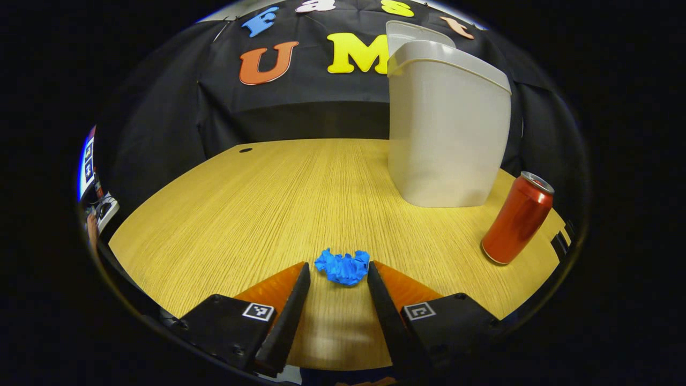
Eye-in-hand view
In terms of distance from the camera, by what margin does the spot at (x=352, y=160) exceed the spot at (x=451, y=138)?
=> 23.7cm
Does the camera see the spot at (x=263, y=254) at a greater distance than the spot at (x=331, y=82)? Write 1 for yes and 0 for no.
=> 0
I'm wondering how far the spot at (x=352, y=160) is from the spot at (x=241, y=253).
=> 34.3cm
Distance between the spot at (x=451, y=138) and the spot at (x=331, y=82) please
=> 57.3cm
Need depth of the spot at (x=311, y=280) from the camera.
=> 14.2cm
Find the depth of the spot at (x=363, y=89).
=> 53.1cm
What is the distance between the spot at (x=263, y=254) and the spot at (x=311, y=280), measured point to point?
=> 6.4cm
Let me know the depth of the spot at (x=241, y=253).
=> 16.3cm
